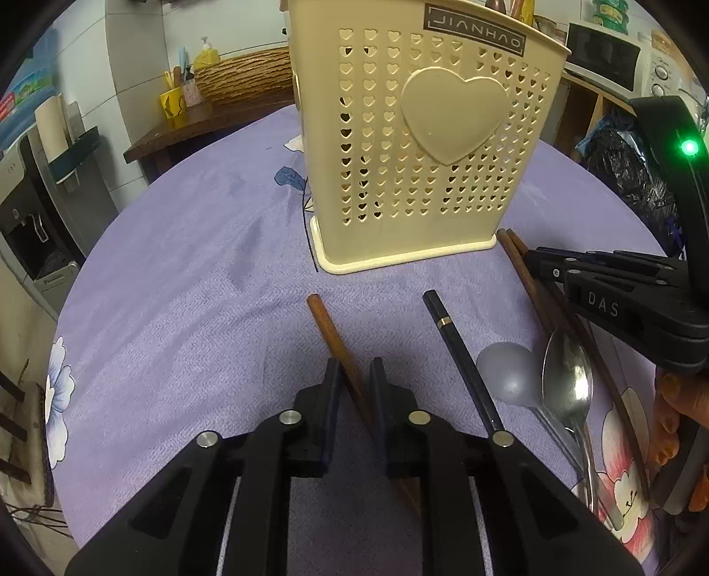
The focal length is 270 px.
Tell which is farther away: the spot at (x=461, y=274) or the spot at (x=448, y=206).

spot at (x=461, y=274)

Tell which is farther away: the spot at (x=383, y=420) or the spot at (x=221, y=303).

spot at (x=221, y=303)

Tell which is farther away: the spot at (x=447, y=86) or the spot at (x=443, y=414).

spot at (x=443, y=414)

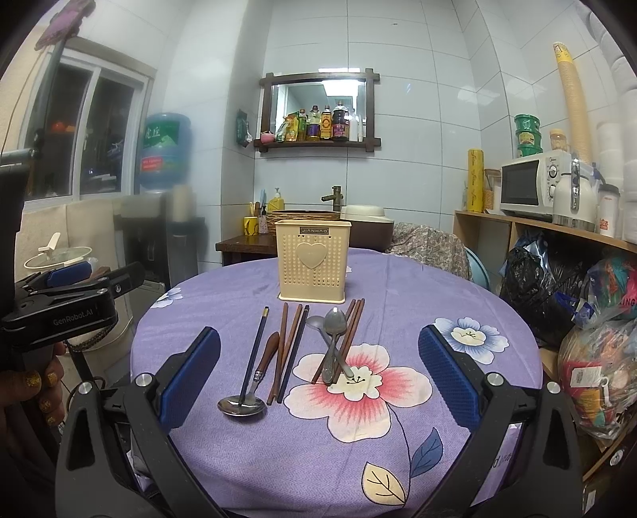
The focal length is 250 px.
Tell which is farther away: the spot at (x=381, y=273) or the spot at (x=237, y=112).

spot at (x=237, y=112)

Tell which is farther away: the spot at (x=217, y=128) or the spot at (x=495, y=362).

spot at (x=217, y=128)

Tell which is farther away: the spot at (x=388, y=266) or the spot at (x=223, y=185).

spot at (x=223, y=185)

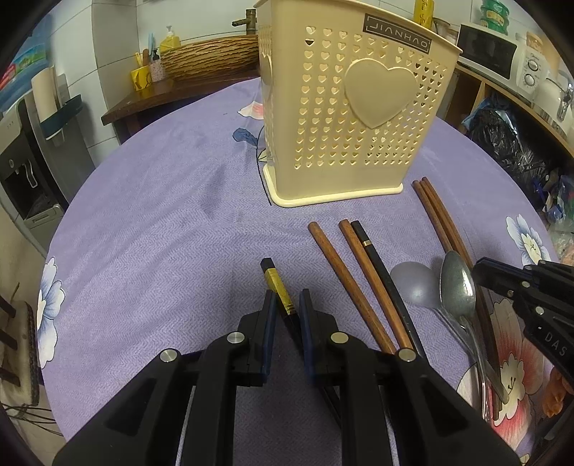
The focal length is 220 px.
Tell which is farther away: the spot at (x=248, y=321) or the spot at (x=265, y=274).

spot at (x=265, y=274)

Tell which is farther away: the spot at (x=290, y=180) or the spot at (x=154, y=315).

spot at (x=290, y=180)

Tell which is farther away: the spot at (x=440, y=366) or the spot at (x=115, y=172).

spot at (x=115, y=172)

